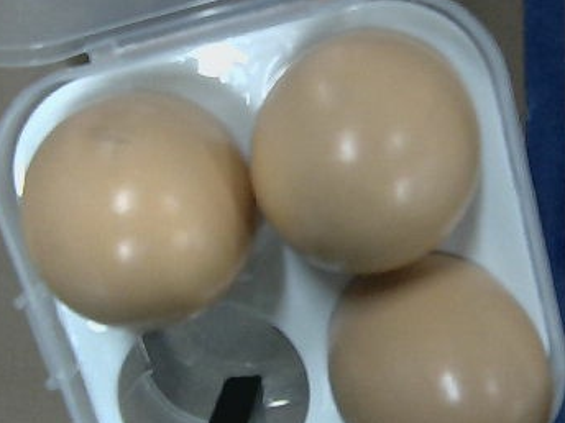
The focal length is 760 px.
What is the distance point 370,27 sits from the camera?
140mm

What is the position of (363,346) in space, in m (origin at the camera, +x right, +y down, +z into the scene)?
(0.015, 0.025, 0.142)

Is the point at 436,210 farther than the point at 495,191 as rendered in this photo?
No

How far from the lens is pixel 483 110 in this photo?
5.72 inches

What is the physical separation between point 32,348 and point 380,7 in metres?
0.12

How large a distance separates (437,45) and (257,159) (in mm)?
42

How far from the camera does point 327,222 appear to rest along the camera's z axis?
0.13m

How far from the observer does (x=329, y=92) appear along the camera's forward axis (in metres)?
0.12

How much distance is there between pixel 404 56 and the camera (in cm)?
12.9

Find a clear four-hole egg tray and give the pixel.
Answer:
(33,315)

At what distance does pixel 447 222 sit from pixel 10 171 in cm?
8.5

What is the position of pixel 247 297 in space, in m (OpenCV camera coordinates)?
(-0.007, 0.018, 0.161)

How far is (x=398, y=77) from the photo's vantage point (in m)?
0.13

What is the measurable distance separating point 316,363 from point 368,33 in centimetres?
7.1

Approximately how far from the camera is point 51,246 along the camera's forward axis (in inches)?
5.13

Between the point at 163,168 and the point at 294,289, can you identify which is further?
the point at 294,289

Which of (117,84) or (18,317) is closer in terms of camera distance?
(117,84)

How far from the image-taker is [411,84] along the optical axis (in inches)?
4.97
